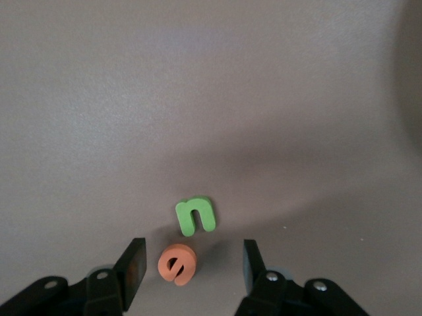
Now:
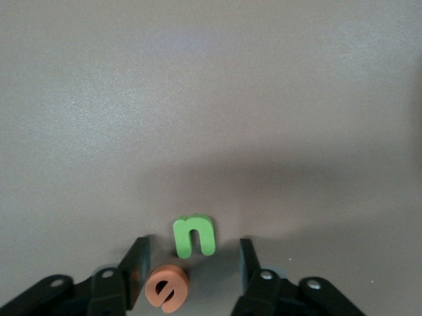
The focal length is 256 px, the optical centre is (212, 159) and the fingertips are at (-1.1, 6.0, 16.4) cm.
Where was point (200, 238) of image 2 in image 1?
[201, 216]
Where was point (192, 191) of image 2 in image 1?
[190, 176]
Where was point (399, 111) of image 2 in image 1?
[371, 80]
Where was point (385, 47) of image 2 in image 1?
[351, 22]
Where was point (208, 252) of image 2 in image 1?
[210, 228]
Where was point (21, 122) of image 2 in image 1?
[29, 132]
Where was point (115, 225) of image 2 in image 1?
[124, 214]
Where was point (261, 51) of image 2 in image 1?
[236, 40]
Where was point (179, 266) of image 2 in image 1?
[185, 243]
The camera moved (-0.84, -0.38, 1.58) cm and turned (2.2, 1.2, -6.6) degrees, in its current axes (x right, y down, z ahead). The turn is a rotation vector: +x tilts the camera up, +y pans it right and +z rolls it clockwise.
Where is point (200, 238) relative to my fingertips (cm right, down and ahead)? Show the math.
In image 1: (201, 216)
Lens distortion: small
With the camera's turn undone = (201, 216) rotated by (-2.2, -1.2, 6.6) degrees = (188, 224)
Shift in y = 224 - 238 = -14 px
Pixels from centre = 224 - 159 = 65 px
Depth = (focal length * move down - pixels from centre * move ahead) / shift = (256 * (-0.38) - 65 * 1.58) / (-14) = (-97.28 - 102.7) / (-14) = -199.98 / (-14) = 14.3 cm
Right of the camera = (x - centre x) * depth / focal length = (200 - 212) * 14.3 / 256 = -0.7 cm
Down from the camera = (y - centre y) * depth / focal length = (238 - 159) * 14.3 / 256 = 4.4 cm
Offset = (right, down, depth) - fingertips = (-0.7, 4.4, 14.3) - (-1.1, 6.0, 16.4) = (0.4, -1.6, -2.1) cm
Between the fingers? maybe
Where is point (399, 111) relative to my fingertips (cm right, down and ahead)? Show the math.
In image 1: (371, 80)
Lens distortion: small
With the camera's turn undone = (371, 80) rotated by (-2.2, -1.2, 6.6) degrees = (369, 110)
Shift in x = 369 - 399 = -30 px
Pixels from centre = 369 - 212 = 157 px
Depth = (focal length * move right - pixels from centre * move ahead) / shift = (256 * (-0.84) - 157 * 1.58) / (-30) = (-215.04 - 248.06) / (-30) = -463.1 / (-30) = 15.4 cm
Right of the camera ~ 11.4 cm
Down from the camera ~ -2.9 cm
Offset = (right, down, depth) - fingertips = (11.4, -2.9, 15.4) - (-1.1, 6.0, 16.4) = (12.5, -8.9, -1.0) cm
Between the fingers? no
